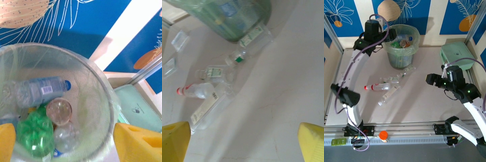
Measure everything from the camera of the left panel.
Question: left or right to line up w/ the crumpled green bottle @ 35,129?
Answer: It's left for the crumpled green bottle @ 35,129.

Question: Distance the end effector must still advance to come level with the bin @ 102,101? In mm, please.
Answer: The bin @ 102,101: 184 millimetres.

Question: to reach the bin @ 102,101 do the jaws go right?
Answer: yes

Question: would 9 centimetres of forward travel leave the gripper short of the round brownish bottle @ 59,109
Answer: yes

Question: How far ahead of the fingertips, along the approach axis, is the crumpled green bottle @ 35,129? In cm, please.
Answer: About 9 centimetres.

